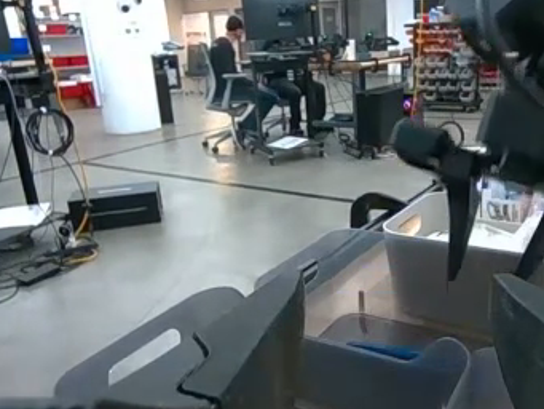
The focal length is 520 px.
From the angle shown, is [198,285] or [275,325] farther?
[198,285]

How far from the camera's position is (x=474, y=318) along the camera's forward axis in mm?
351

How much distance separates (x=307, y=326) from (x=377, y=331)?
0.06 meters

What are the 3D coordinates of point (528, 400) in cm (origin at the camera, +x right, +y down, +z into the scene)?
(4.4, 3.3, 8.2)

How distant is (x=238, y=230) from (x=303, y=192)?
1.566ft

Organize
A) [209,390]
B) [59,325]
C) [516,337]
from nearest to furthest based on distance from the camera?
1. [209,390]
2. [516,337]
3. [59,325]

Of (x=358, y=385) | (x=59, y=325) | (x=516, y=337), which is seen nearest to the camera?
(x=516, y=337)

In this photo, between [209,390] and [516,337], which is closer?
[209,390]

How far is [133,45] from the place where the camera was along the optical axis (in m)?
4.39

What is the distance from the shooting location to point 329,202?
255.3cm

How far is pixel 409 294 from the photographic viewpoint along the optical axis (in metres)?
0.38

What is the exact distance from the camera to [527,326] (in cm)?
8.2

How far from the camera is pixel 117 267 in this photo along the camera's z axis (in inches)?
89.37

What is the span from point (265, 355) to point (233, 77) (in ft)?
11.71

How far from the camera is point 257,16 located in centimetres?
326.5

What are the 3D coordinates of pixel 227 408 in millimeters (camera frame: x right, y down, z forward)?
(-5, 24, 62)

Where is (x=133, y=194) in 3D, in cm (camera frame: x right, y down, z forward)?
(-70.8, -5.4, 283.1)

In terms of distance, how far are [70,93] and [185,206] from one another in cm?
253.3

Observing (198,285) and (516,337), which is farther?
(198,285)

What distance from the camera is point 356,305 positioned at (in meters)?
0.39

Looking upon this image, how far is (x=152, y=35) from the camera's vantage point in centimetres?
445.8

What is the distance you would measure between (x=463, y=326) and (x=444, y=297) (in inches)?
1.02

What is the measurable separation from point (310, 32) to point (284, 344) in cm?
358.0
